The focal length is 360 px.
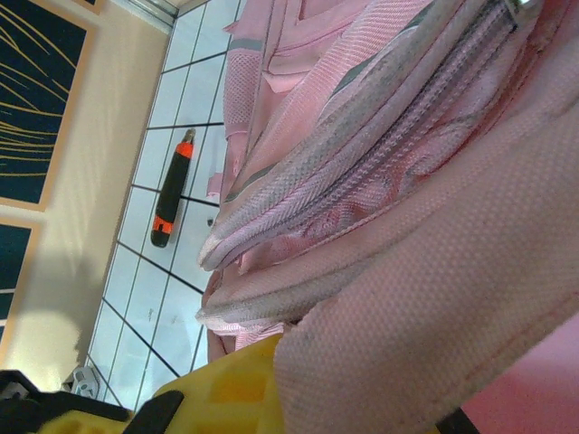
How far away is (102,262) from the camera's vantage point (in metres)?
0.683

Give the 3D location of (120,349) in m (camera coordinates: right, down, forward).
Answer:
(-0.248, 0.190, 0.523)

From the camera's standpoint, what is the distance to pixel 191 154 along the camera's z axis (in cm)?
48.2

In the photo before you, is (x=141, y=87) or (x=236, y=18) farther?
(x=141, y=87)

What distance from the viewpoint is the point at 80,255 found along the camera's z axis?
656 mm

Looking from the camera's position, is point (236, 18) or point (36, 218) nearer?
point (236, 18)

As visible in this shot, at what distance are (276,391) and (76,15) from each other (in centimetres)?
73.5

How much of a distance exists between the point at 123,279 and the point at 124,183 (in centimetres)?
21.1

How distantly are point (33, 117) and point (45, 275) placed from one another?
0.269 meters

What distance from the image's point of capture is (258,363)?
73mm

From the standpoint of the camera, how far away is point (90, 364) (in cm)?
58.9

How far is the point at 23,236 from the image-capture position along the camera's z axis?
0.591 metres

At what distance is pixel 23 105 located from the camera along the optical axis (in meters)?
0.563

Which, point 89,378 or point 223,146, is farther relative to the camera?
point 89,378

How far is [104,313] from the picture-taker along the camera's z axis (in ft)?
1.941

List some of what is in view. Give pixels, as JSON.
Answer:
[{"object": "pink cloth", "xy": [425, 271]}]

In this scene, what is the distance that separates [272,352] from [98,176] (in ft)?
2.226

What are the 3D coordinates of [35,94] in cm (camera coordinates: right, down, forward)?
(-40.9, -20.4, 57.1)
